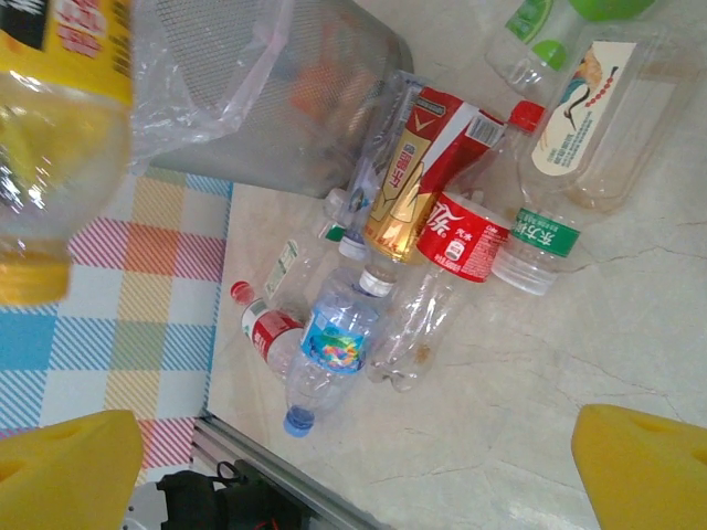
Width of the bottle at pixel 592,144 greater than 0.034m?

yes

